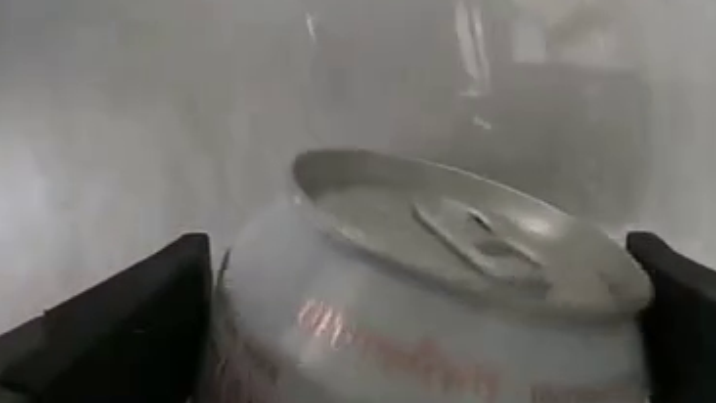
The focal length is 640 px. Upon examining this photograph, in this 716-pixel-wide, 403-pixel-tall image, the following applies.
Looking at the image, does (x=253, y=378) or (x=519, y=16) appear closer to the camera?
(x=253, y=378)

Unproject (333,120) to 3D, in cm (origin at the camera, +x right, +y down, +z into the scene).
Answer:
(-0.5, -1.6, 12.4)

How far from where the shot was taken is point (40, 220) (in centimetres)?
13.1

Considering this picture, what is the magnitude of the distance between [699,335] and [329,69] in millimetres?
76

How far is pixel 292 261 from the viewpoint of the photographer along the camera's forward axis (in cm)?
8.2

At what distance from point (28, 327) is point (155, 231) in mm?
60

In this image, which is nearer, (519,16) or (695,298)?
(695,298)

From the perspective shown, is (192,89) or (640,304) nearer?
(640,304)

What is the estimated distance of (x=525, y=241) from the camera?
0.310ft

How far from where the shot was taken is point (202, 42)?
4.68 inches

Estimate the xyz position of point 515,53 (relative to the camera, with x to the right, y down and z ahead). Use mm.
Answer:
(30, -29, 120)

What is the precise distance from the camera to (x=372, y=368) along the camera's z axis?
0.075 m

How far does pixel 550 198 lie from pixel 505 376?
0.063 meters

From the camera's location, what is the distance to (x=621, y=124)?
12.5cm

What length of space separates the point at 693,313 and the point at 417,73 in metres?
0.064

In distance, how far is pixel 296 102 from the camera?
123 millimetres

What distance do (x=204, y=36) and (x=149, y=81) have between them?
0.014 meters

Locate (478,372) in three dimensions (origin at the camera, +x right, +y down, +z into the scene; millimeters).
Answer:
(14, 20, 75)

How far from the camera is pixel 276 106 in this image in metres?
0.123

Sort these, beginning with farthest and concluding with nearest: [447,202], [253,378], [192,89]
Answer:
1. [192,89]
2. [447,202]
3. [253,378]

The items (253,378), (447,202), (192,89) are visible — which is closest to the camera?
(253,378)

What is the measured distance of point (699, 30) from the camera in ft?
0.391

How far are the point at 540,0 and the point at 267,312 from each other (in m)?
0.078
